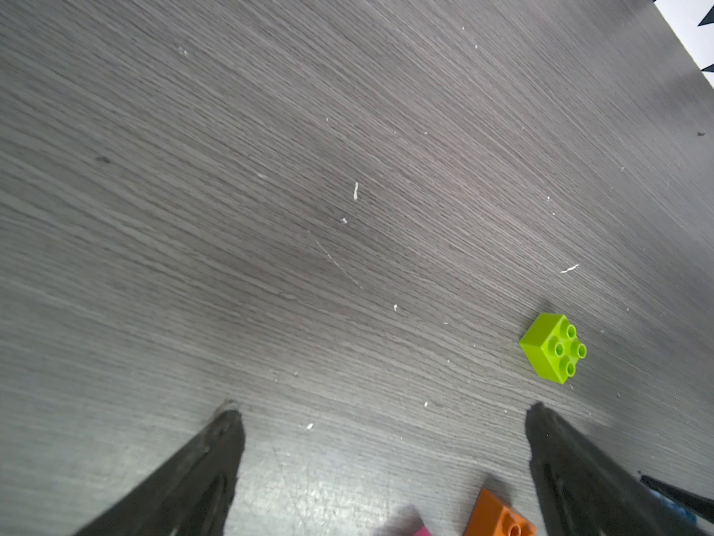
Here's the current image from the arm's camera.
What is the direct line distance between the spot at pixel (344,102) and the spot at pixel (522,238)?
1. 27.3 cm 2. 8.4 cm 3. 15.1 cm
Answer:
3
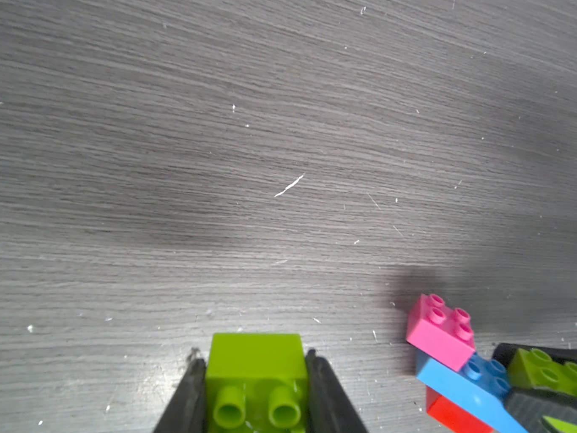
What is the direct line distance between the spot at pixel (175,351) and the spot at pixel (462,63)?
1. 28.1 cm 2. 58.9 cm 3. 13.4 cm
Answer:
1
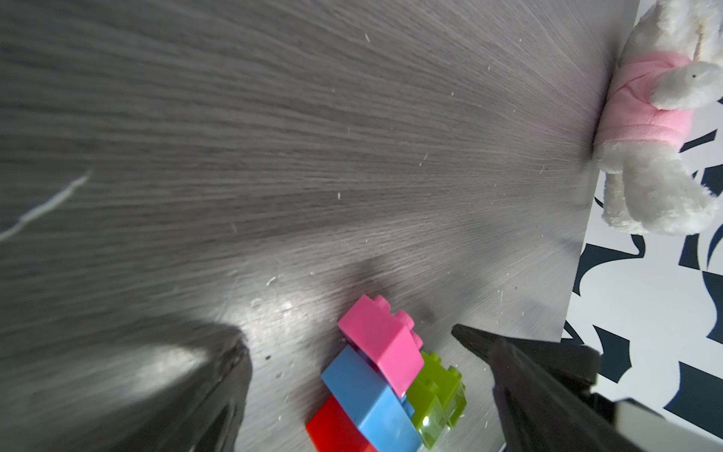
What is the direct line distance between the spot at pixel (272,231) and the spot at pixel (329,14)?
1. 5.1 cm 2. 7.7 cm
Answer:
2
